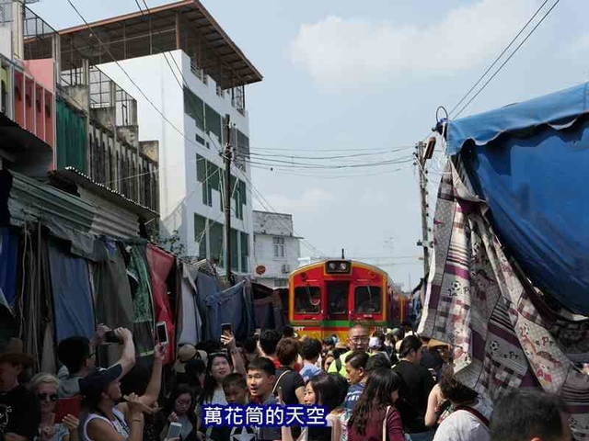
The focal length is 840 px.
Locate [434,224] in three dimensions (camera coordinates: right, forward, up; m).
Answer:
(0.76, 4.56, -0.02)

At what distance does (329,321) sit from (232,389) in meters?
14.3

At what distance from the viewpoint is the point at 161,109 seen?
37656 millimetres

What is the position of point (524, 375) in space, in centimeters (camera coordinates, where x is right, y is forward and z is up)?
(120, 440, -81)

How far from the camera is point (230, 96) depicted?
45156mm

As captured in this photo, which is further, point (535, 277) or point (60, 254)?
point (60, 254)

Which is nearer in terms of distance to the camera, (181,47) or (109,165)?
(109,165)

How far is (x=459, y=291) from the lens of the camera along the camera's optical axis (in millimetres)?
4453

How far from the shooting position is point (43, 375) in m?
5.61

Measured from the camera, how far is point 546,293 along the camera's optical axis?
4.45 m

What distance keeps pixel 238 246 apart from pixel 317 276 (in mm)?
22390

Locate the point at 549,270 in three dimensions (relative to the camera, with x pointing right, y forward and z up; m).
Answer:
(1.31, 4.34, -0.26)

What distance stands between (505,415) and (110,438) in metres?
2.96

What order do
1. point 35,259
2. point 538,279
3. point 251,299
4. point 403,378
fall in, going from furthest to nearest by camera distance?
point 251,299
point 403,378
point 35,259
point 538,279

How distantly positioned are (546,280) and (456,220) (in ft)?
1.83

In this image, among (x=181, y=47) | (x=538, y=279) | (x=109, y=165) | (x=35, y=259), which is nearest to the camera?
(x=538, y=279)

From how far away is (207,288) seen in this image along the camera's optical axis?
44.1ft

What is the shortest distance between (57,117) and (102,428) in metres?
20.3

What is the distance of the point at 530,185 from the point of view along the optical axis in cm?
436

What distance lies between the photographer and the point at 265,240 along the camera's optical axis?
210 ft

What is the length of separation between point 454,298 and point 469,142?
837 millimetres

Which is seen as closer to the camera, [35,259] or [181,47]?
[35,259]

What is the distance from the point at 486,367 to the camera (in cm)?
444
